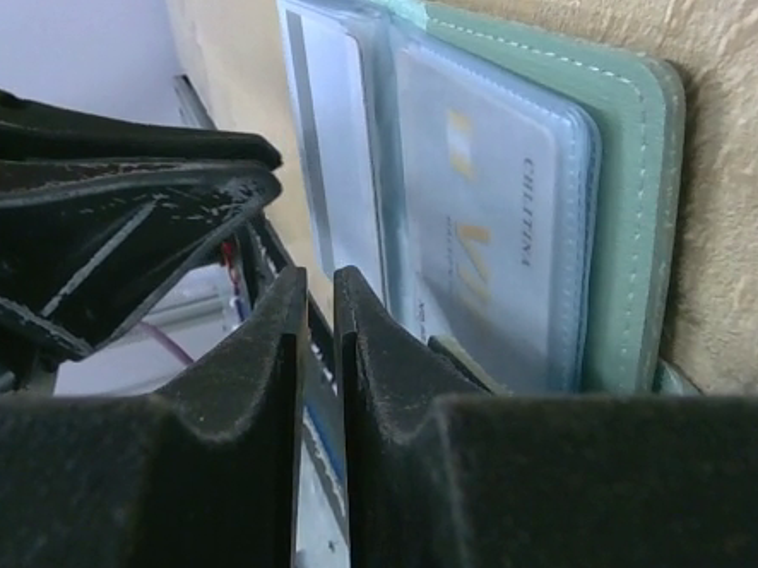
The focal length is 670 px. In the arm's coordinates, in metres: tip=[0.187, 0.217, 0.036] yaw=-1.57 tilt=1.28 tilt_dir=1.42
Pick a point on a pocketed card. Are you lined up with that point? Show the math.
Pocketed card: at (497, 151)
Where the gripper would land if it went straight down: (418, 255)
Offset right in the image ≈ 0.023 m
Offset up in the image ≈ 0.048 m
Image right, in the arm's axes = (cos(yaw), sin(yaw)) = (cos(-1.57), sin(-1.57)) = (0.001, -1.000)
Image up, in the arm's axes = (-sin(yaw), cos(yaw)) = (1.000, 0.001)
Move = offset right * image right + offset up * image up = 0.023 * (0.001, -1.000) + 0.048 * (1.000, 0.001) = (0.048, -0.023) m
Target = tip + move = (0.187, 0.217) + (0.048, -0.023) = (0.235, 0.194) m
Length of the move = sqrt(0.048^2 + (-0.023)^2) = 0.053 m
Lined up (within 0.02 m)? 0.053 >= 0.02, so no
